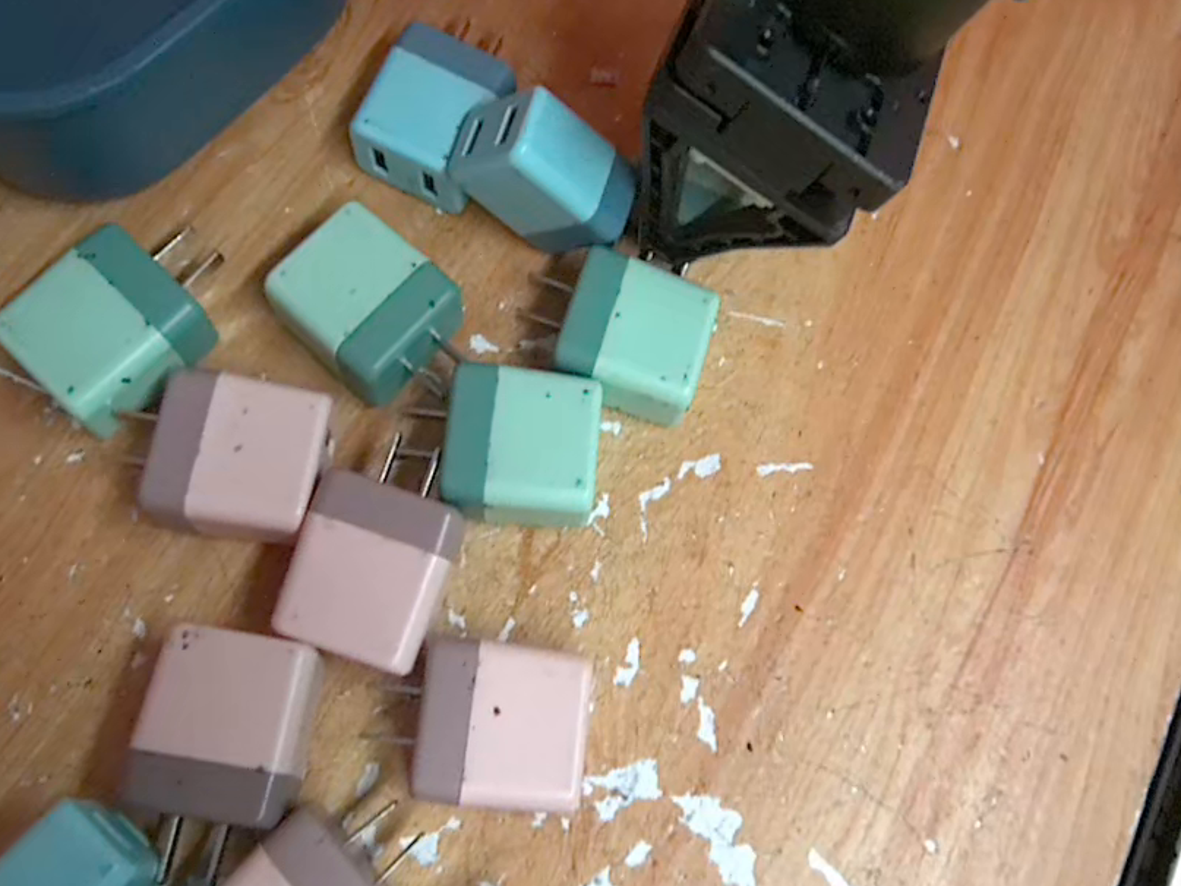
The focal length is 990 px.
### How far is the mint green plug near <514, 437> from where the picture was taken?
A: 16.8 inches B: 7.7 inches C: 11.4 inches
C: 11.4 inches

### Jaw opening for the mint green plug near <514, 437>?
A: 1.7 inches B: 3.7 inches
A: 1.7 inches

